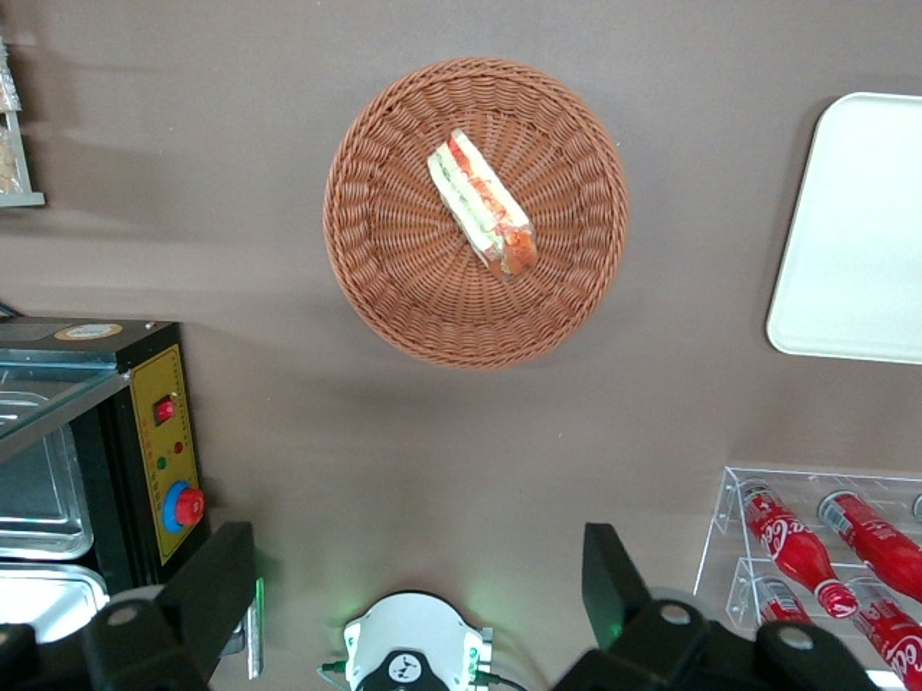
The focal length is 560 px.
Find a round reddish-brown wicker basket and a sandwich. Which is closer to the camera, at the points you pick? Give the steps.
Round reddish-brown wicker basket: at (389, 288), depth ≈ 59.4 cm
Sandwich: at (483, 202), depth ≈ 48.2 cm
Depths: 48.2 < 59.4
Closer to the camera: sandwich
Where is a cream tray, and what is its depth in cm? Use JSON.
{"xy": [866, 231], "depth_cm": 57.7}
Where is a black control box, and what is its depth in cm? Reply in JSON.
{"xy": [151, 446], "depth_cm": 57.9}
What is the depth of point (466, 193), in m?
0.494
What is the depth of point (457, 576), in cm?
73.3
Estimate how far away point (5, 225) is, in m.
0.609
